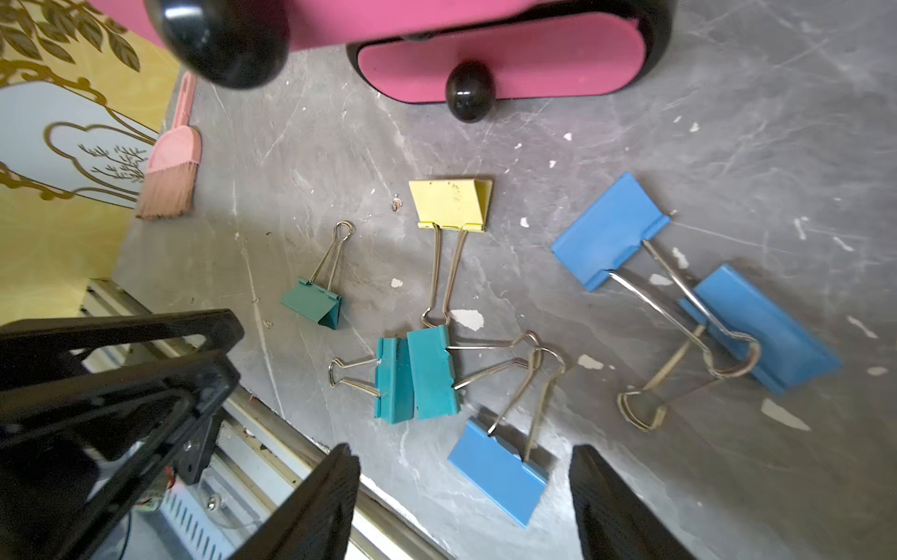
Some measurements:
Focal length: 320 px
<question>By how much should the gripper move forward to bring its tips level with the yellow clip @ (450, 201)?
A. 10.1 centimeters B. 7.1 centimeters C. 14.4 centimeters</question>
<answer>C.</answer>
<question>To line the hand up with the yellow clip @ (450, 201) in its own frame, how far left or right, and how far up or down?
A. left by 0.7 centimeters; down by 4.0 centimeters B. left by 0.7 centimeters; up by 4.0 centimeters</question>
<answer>B.</answer>
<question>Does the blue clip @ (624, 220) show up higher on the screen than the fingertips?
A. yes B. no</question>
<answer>A.</answer>
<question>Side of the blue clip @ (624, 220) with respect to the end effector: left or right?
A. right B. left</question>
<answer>A.</answer>
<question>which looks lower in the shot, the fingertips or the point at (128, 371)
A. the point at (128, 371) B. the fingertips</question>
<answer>B.</answer>
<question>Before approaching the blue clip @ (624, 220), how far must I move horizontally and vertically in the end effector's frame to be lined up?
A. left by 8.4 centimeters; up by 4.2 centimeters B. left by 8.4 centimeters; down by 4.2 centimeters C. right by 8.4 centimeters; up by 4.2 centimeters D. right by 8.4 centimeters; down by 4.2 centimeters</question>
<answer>C.</answer>
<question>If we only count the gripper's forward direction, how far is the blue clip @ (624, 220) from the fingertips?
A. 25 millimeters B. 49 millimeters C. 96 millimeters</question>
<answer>C.</answer>
